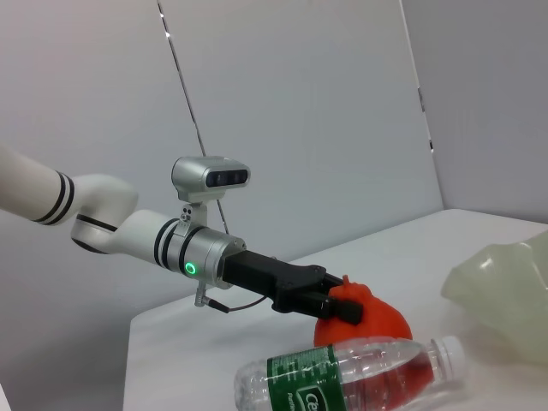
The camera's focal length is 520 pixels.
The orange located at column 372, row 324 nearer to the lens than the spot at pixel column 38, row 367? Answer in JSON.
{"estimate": true}

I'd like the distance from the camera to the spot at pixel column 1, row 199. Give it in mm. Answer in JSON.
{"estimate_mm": 494}

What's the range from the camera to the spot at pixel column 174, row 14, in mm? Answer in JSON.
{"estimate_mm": 811}

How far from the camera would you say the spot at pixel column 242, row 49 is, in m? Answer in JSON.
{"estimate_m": 0.846}

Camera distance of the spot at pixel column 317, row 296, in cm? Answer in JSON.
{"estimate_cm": 49.3}

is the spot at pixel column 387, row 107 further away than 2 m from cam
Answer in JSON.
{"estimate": false}

